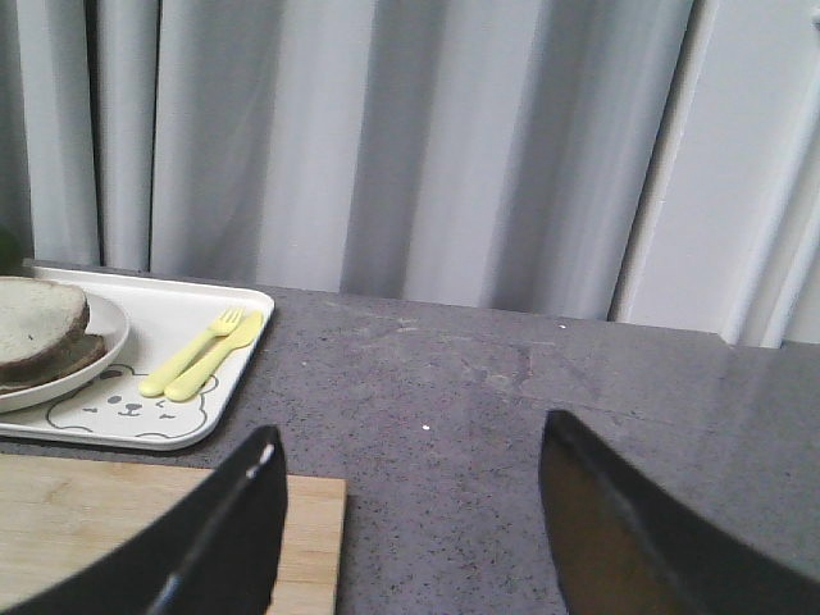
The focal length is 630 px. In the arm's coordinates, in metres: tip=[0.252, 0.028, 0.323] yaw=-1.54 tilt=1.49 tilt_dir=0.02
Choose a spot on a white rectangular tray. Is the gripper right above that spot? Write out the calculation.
White rectangular tray: pixel (106, 413)
Going straight down, the gripper lands: below the picture
Offset right in the picture ≈ -0.216 m
Offset up in the picture ≈ 0.304 m
Picture right, in the arm's axes = (cos(yaw), sin(yaw)) = (cos(-1.54), sin(-1.54)) = (0.031, -1.000)
Picture up, in the arm's axes = (-sin(yaw), cos(yaw)) = (1.000, 0.031)
Move = offset right · picture right + offset up · picture up = -0.216 · (0.031, -1.000) + 0.304 · (1.000, 0.031) = (0.297, 0.225) m
Goal = tip + move = (0.252, 0.028) + (0.297, 0.225) = (0.549, 0.253) m
Distance to move = √(0.297² + 0.225²) = 0.373 m
Lined up (within 0.02 m)? 0.373 ≥ 0.02, so no
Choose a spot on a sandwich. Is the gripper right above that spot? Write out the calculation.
Sandwich: pixel (46, 345)
Going straight down, the gripper lands: below the picture
Offset right in the picture ≈ -0.259 m
Offset up in the picture ≈ 0.318 m
Picture right, in the arm's axes = (cos(yaw), sin(yaw)) = (cos(-1.54), sin(-1.54)) = (0.031, -1.000)
Picture up, in the arm's axes = (-sin(yaw), cos(yaw)) = (1.000, 0.031)
Move = offset right · picture right + offset up · picture up = -0.259 · (0.031, -1.000) + 0.318 · (1.000, 0.031) = (0.310, 0.269) m
Goal = tip + move = (0.252, 0.028) + (0.310, 0.269) = (0.562, 0.297) m
Distance to move = √(0.310² + 0.269²) = 0.410 m
Lined up (within 0.02 m)? 0.410 ≥ 0.02, so no
